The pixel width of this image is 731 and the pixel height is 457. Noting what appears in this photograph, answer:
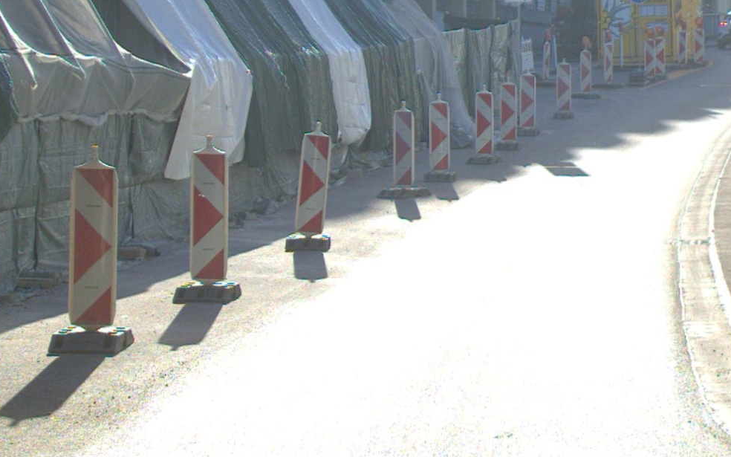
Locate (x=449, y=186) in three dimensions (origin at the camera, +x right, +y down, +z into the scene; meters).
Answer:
(1.20, -0.60, 36.77)

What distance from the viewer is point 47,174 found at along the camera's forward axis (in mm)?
21556

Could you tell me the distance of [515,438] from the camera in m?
12.4

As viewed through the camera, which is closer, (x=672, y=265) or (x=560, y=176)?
(x=672, y=265)

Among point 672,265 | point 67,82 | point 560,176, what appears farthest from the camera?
point 560,176

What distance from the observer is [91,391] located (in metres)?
14.2

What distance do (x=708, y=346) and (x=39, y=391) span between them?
5064 mm

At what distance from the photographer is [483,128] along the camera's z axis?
46.8 metres

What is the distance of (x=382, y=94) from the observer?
39951mm

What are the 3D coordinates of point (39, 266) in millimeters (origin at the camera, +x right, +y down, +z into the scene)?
(-2710, 312, 21267)

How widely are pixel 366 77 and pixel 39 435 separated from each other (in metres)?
26.3

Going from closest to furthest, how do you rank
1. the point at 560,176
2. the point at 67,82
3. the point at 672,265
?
the point at 67,82 < the point at 672,265 < the point at 560,176

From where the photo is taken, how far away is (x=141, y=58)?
24773mm

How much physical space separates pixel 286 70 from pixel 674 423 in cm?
1950

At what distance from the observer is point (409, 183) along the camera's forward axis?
37730 millimetres

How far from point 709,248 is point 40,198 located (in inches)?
324

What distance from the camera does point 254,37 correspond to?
3099 centimetres

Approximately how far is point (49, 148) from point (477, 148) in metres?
24.8

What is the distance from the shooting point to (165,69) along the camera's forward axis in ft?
83.5

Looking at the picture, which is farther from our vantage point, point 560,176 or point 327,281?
point 560,176

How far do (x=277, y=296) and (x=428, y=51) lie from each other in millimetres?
24594

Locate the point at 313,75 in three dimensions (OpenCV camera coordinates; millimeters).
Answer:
(-704, -2031, 34055)
